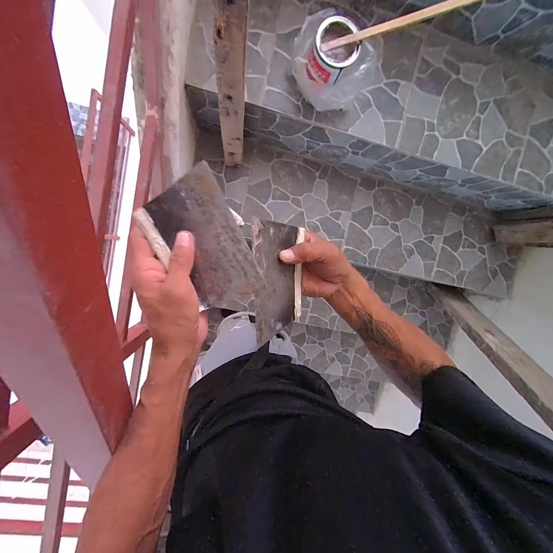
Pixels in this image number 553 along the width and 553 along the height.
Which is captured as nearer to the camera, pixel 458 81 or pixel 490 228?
pixel 458 81

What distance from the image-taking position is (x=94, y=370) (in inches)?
7.07

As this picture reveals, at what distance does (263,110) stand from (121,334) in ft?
2.17

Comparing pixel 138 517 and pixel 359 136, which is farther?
pixel 359 136

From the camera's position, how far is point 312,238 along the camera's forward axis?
0.31 m

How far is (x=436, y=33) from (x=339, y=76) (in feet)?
1.07

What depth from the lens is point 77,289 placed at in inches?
5.62

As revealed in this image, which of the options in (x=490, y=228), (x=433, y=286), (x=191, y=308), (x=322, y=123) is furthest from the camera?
(x=433, y=286)

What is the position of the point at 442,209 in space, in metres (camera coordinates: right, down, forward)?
(0.617, -0.248, 0.908)

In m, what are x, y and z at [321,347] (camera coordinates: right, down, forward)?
(0.255, 0.397, 1.375)

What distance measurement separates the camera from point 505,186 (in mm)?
708

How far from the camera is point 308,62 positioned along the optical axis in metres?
0.56

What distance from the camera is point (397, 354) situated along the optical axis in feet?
1.13

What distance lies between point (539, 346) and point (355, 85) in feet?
4.08

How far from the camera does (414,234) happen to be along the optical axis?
3.035 feet

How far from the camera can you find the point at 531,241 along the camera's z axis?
85.0 cm

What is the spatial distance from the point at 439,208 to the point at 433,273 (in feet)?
0.81

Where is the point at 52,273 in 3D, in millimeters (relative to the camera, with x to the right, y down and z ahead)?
(-109, -1, 119)

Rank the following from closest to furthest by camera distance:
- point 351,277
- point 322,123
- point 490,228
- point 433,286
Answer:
point 351,277 → point 322,123 → point 490,228 → point 433,286

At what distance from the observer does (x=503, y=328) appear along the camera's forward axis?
1.13 m

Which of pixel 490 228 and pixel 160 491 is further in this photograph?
pixel 490 228

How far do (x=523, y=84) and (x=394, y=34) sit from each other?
0.38 meters

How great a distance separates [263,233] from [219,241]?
1.80 inches
